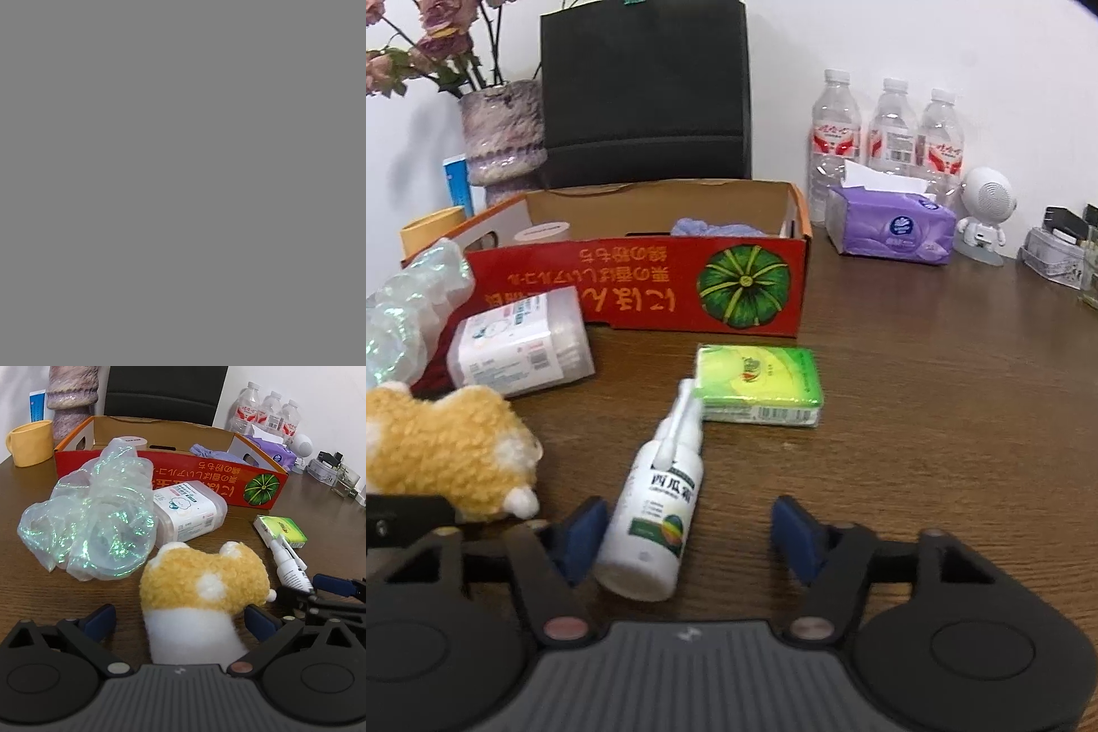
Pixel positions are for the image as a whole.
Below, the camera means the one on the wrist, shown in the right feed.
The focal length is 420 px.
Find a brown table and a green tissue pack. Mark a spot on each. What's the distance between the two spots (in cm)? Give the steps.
Brown table: pixel (944, 428), depth ~ 20.4 cm
Green tissue pack: pixel (758, 383), depth ~ 20.6 cm
Offset across the image ~ 11.1 cm
Depth offset = 20.6 - 20.4 = 0.2 cm
Total distance = sqrt(offset across the image**2 + depth offset**2) = sqrt(11.1**2 + 0.2**2) = 11.1 cm
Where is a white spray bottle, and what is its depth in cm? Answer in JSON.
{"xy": [657, 507], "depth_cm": 14.1}
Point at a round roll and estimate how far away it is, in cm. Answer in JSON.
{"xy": [544, 231], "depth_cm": 34.9}
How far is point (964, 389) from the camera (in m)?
0.229
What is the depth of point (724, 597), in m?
0.143
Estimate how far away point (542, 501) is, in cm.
17.9
